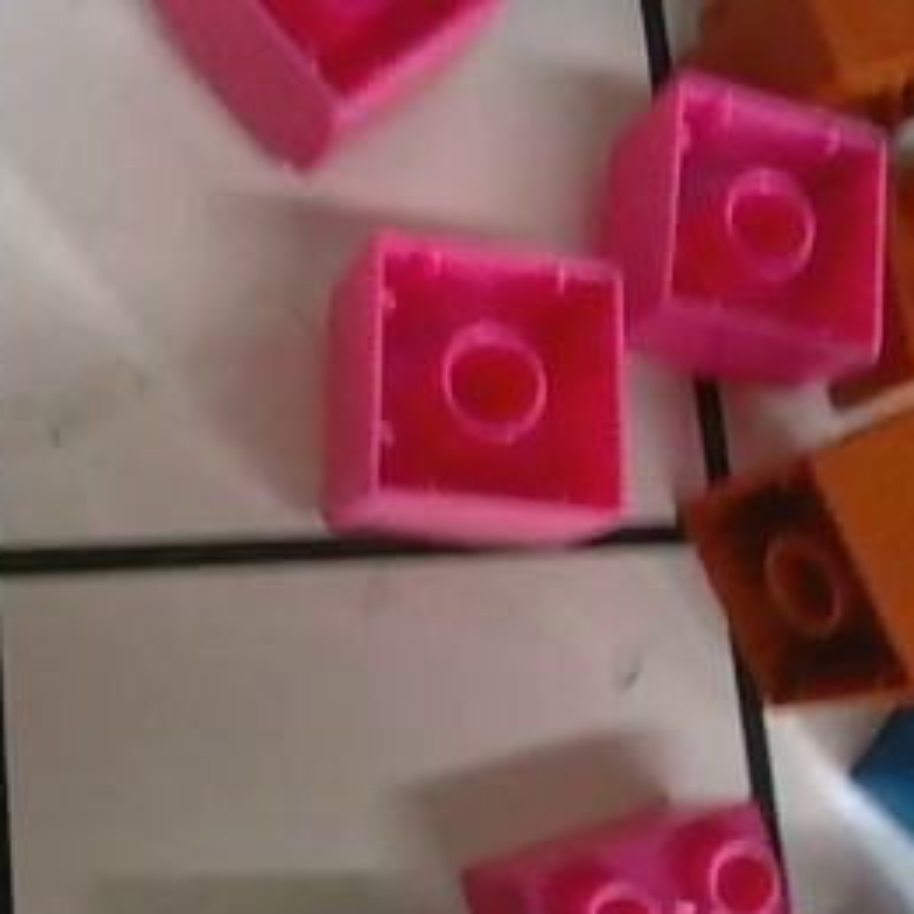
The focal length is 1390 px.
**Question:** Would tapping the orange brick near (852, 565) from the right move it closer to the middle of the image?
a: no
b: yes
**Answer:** b

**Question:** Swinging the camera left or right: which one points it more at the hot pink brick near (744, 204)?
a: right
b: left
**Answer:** a

